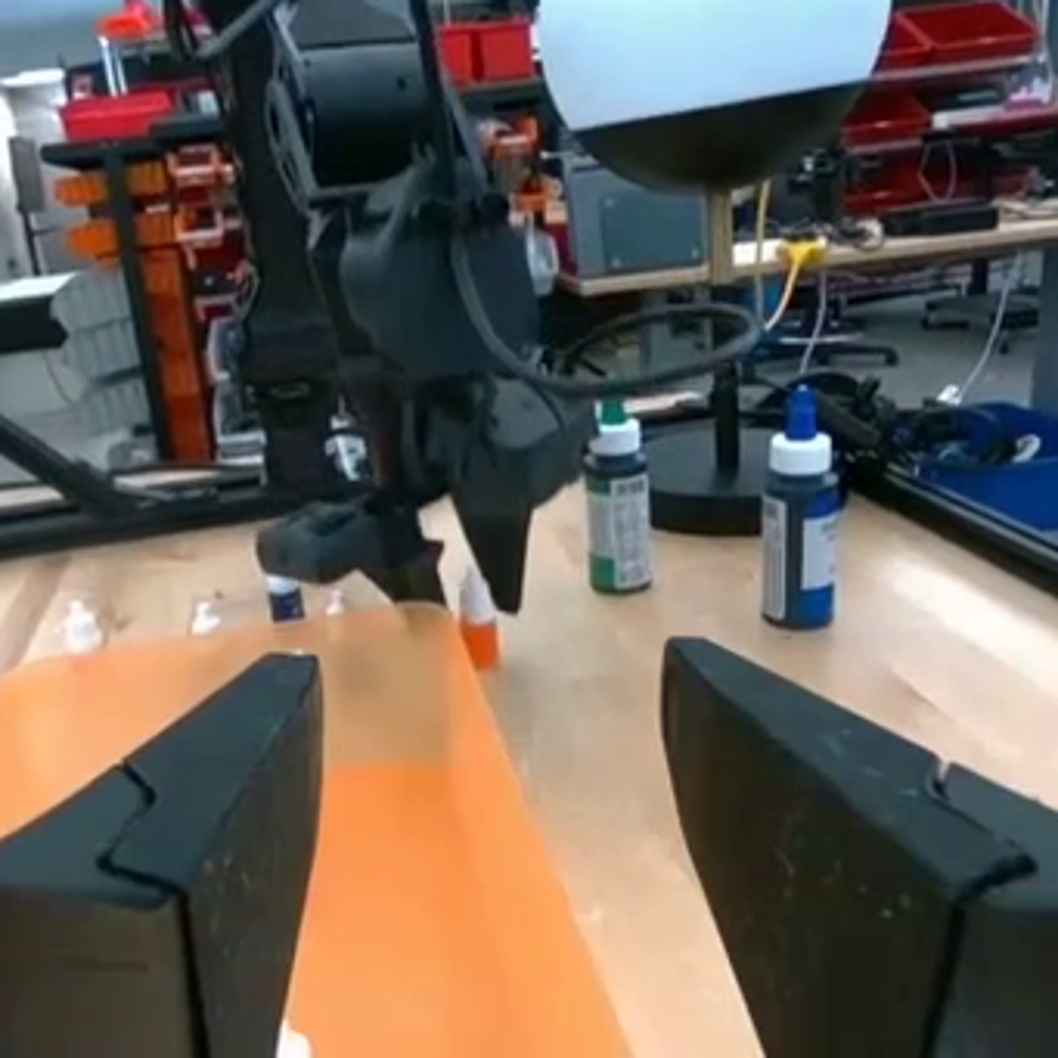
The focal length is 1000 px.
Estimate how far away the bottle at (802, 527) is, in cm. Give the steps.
Actual span: about 12.0 cm
Opposite edges: (802, 386), (802, 628)
Span in the image = 628 - 386 = 242 px
Depth = focal length * actual span / span in the image = 1000 * 12.0 / 242 = 49.6 cm
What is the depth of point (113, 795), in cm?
6.8
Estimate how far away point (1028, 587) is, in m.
0.513
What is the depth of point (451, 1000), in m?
0.305
